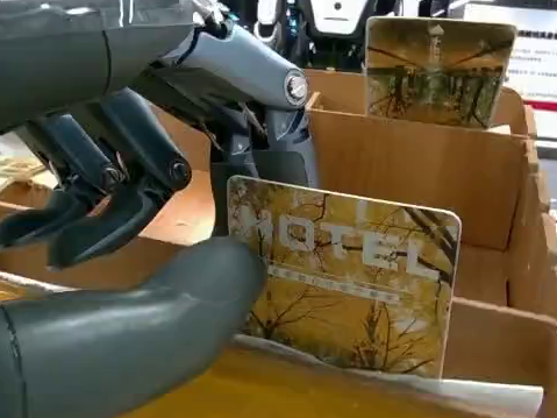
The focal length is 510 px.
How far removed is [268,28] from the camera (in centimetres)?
212.7

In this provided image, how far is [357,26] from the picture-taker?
204.9 centimetres

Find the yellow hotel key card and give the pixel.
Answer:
[340,275]

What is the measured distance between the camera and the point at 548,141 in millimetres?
7272

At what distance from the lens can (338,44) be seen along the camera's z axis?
84.19 inches
